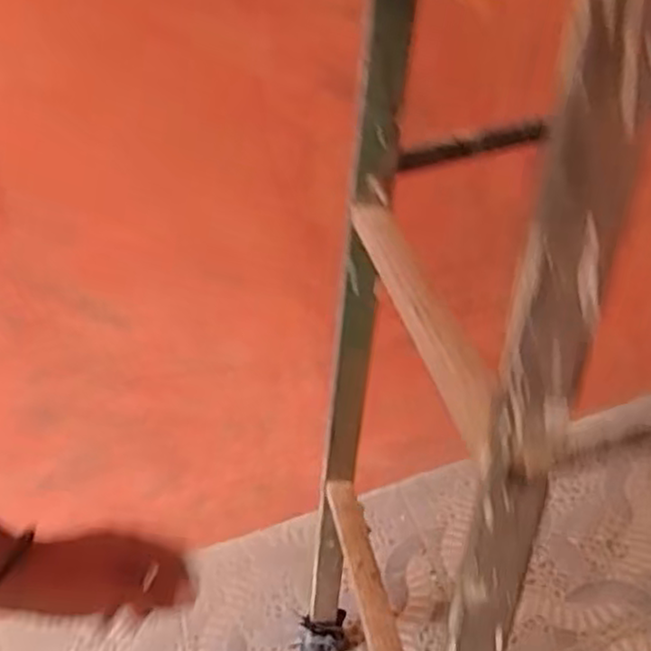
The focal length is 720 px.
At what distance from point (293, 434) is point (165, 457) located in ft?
0.605

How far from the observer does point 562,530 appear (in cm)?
111.0

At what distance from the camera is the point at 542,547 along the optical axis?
3.582ft

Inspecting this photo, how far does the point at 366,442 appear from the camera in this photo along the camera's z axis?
119.4cm

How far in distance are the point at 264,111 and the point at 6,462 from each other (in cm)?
54.2

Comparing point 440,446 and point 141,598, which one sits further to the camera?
point 440,446

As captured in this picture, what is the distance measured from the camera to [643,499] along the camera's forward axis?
110.8 centimetres

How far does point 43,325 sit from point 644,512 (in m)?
0.914

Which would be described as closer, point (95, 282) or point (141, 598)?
point (141, 598)

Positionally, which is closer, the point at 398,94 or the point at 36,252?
the point at 398,94

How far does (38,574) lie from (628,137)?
1.607 ft

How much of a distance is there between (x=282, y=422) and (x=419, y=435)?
0.782 ft

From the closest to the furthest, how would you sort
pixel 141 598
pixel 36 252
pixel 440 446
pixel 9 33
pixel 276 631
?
1. pixel 141 598
2. pixel 9 33
3. pixel 36 252
4. pixel 276 631
5. pixel 440 446

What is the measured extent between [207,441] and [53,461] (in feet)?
0.666

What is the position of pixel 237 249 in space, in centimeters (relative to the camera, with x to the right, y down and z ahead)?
(-10.3, -8.9, 92.8)

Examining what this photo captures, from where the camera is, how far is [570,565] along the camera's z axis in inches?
41.56

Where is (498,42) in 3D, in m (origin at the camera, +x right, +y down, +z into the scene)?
(0.206, -0.325, 0.857)

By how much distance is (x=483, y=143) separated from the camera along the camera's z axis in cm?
61.2

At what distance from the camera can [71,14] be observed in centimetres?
76.6

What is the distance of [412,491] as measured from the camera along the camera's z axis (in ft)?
4.039

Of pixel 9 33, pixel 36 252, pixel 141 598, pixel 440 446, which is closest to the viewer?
pixel 141 598

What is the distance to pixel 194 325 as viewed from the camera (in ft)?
3.196

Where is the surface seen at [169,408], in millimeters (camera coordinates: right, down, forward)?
(-210, 121, 1030)
